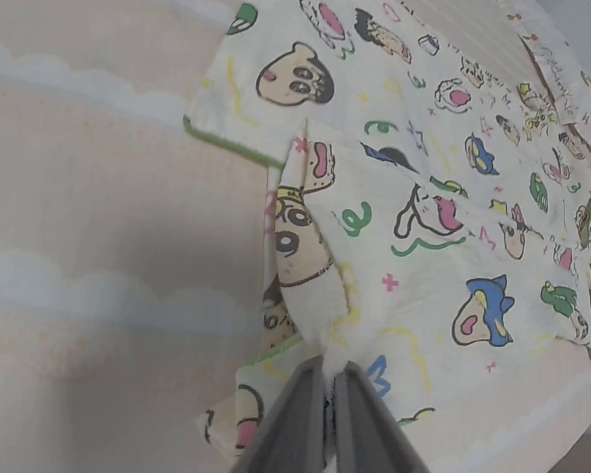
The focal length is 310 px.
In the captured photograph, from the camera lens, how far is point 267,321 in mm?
112

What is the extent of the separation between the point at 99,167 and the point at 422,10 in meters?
0.38

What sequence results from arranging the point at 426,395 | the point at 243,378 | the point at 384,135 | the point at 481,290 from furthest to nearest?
1. the point at 384,135
2. the point at 481,290
3. the point at 426,395
4. the point at 243,378

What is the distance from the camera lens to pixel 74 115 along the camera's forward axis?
9.9 cm

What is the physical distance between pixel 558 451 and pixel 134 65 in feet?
1.32

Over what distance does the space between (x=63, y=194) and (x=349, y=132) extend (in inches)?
5.24

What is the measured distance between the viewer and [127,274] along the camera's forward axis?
0.313 ft

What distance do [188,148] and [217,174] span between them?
0.052 feet

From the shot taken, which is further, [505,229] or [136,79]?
[505,229]

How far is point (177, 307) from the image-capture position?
0.328 feet

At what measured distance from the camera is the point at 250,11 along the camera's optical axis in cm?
15.3

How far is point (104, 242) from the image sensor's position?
95mm

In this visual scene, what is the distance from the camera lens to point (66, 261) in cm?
8.7

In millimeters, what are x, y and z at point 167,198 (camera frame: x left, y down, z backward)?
(47, -13, -109)

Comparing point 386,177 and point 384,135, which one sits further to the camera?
point 384,135

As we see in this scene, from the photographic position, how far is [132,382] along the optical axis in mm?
86

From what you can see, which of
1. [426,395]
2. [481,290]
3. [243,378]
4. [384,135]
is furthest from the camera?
[384,135]

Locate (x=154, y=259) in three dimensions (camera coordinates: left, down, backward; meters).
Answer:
(0.047, 0.008, -0.101)

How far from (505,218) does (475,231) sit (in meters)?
0.05

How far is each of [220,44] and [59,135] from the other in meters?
0.09

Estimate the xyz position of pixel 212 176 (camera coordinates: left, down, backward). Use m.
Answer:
(0.033, -0.023, -0.120)

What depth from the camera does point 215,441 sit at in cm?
9.1

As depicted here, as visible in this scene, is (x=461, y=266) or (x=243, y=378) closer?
(x=243, y=378)
